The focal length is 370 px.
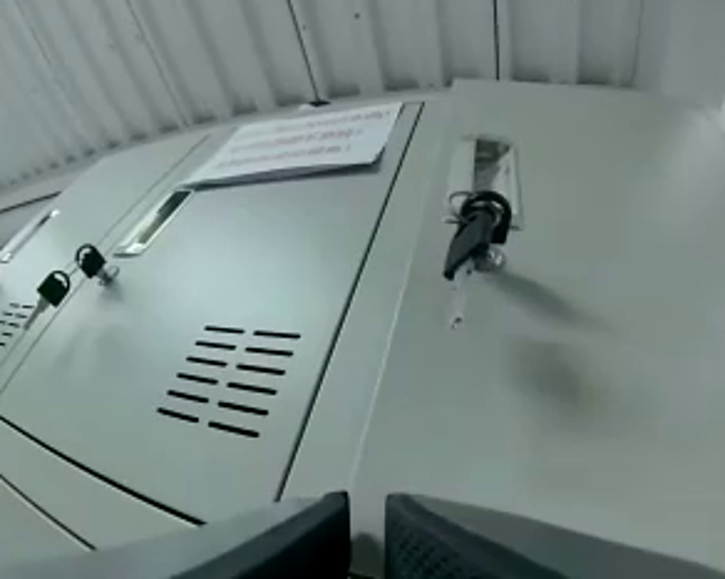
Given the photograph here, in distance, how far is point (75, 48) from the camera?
150.8 cm

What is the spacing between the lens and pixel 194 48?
1453mm

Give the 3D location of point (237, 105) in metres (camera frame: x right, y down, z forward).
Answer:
(-0.587, -0.871, 1.635)

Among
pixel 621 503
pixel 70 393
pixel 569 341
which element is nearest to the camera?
pixel 621 503

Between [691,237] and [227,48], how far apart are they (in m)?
1.79

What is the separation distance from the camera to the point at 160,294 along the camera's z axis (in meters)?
0.25

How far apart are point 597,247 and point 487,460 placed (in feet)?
0.42

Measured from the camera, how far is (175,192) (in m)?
0.37

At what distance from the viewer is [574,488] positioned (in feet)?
0.38

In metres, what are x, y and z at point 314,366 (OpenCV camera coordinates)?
(-0.024, 0.038, 0.179)

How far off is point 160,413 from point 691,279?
287mm

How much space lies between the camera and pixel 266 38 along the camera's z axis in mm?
1372

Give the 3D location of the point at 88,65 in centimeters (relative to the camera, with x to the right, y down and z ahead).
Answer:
(-144.9, -120.8, 158.1)

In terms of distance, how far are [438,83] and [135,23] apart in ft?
4.60

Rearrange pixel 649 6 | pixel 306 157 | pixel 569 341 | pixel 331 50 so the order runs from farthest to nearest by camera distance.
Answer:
pixel 331 50 > pixel 649 6 > pixel 306 157 > pixel 569 341

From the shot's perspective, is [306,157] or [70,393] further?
[306,157]

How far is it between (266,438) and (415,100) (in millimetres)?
383

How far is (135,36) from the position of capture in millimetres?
1433

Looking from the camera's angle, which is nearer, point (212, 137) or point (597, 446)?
point (597, 446)

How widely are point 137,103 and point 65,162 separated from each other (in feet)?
3.21

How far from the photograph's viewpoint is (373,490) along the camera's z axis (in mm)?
136

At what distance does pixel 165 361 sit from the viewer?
20.3 cm
